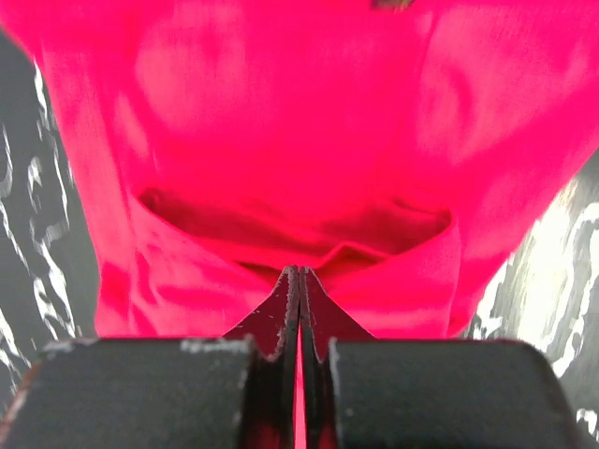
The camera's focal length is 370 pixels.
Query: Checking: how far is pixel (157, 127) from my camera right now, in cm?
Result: approx. 18.0 cm
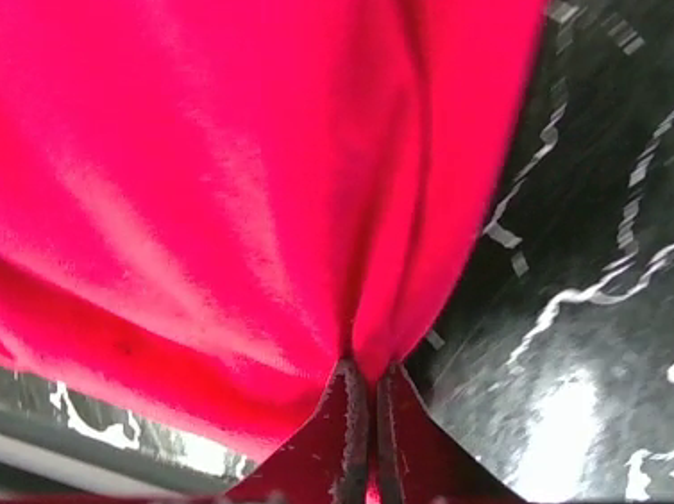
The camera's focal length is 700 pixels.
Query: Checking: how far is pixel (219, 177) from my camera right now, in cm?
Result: approx. 13.1 cm
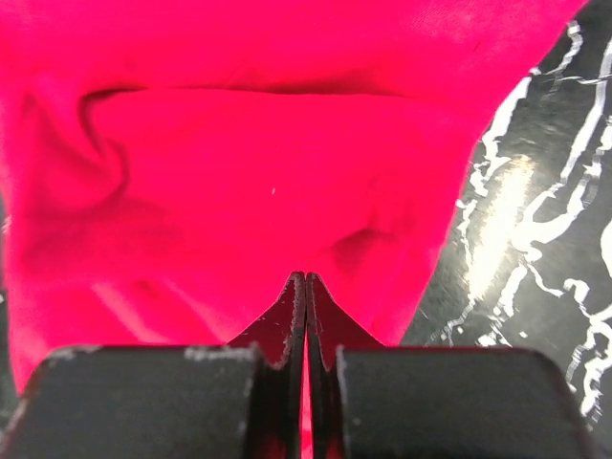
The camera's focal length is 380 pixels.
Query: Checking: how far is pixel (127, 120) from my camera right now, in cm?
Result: approx. 15.5 cm
